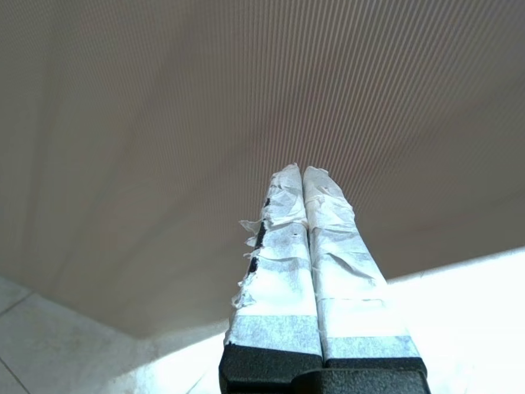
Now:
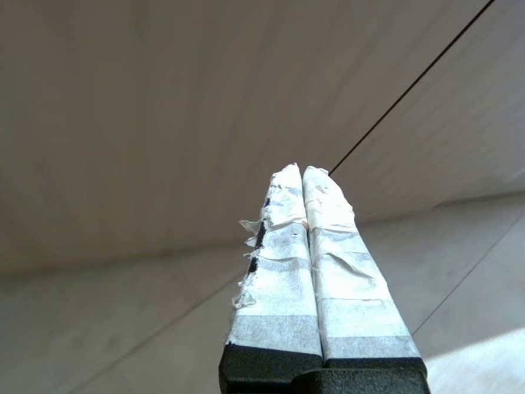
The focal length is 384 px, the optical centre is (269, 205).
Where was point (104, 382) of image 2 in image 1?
out of view
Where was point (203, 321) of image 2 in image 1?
[82, 280]
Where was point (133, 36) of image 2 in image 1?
out of view
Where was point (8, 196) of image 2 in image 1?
out of view
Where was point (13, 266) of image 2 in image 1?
out of view
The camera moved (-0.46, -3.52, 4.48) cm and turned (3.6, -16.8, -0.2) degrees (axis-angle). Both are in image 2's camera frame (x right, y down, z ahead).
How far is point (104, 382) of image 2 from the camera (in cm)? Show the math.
Same point in image 1: out of view, so can't triangulate
Depth ≈ 66.3 cm
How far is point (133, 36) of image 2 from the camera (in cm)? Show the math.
Same point in image 1: out of view, so can't triangulate
Depth ≈ 25.1 cm
